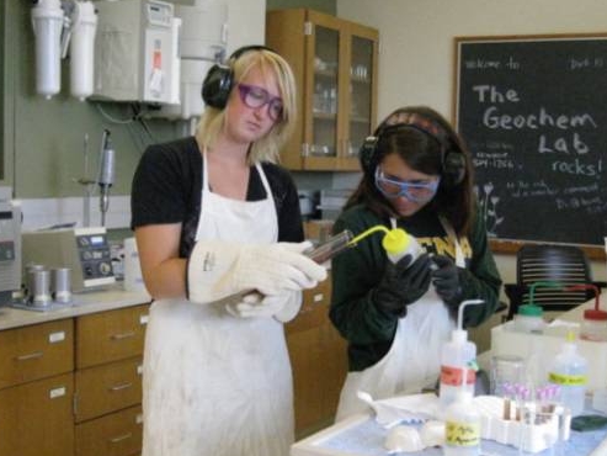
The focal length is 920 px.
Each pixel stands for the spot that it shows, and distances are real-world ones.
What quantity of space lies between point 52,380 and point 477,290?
1668 mm

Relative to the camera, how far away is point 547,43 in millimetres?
5425

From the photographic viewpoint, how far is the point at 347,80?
5.61 meters

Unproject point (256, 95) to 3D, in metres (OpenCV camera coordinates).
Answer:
(-0.11, -0.31, 2.18)

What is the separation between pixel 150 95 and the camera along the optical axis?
3956 mm

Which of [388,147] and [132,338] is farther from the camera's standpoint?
[132,338]

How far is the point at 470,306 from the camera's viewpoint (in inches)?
85.8

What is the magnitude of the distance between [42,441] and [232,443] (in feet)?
3.87

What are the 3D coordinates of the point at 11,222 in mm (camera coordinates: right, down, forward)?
(-976, -19, 3107)

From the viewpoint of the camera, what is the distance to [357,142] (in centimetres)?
587

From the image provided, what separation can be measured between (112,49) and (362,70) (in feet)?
7.38

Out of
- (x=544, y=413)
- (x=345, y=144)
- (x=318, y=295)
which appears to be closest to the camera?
(x=544, y=413)

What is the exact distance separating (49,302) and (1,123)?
2.87ft

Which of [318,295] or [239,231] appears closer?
[239,231]

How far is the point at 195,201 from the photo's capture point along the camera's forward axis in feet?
7.06

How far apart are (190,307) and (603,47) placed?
3.86 meters

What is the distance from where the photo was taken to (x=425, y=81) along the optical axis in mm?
5827

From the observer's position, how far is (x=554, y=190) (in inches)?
215

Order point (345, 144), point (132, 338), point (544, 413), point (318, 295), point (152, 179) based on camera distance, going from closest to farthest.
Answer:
point (544, 413), point (152, 179), point (132, 338), point (318, 295), point (345, 144)

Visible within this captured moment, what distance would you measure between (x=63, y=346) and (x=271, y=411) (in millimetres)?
1194

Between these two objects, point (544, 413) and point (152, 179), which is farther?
point (152, 179)

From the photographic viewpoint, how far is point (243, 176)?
7.46 feet

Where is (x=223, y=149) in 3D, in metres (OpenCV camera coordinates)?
(-0.19, -0.19, 2.23)
